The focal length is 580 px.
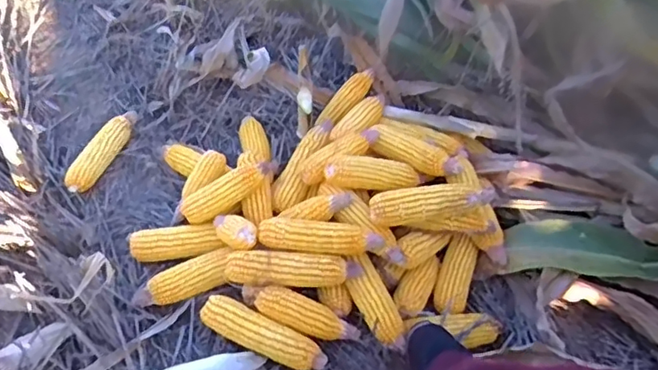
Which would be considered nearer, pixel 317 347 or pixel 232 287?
pixel 317 347

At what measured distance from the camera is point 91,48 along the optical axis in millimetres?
1501

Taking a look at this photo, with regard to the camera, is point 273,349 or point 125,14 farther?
point 125,14

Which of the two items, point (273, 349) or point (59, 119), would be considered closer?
point (273, 349)

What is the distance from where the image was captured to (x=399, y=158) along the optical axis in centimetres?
110.8

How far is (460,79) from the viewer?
131.0cm

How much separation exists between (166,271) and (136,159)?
0.334 m

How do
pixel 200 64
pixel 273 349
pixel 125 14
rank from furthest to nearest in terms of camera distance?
pixel 125 14 > pixel 200 64 > pixel 273 349

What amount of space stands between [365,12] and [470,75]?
39.2 centimetres

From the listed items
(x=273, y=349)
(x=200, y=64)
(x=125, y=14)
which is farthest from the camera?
(x=125, y=14)

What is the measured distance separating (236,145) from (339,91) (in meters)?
0.254

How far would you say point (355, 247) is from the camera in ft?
3.120

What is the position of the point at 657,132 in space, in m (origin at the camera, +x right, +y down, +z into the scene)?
(0.635, -0.103, 1.122)

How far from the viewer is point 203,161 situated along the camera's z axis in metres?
1.100

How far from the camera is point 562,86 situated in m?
1.191

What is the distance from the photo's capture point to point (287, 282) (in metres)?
0.935

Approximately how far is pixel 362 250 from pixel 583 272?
15.87 inches

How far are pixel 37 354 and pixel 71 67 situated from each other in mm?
828

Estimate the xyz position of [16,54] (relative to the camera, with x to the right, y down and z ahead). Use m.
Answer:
(-0.782, -0.327, 1.404)

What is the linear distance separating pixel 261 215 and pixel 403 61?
0.600 meters

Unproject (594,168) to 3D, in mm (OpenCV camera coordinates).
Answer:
(471, -30, 1034)

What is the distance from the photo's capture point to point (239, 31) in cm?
147.2

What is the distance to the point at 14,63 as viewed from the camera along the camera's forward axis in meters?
1.383
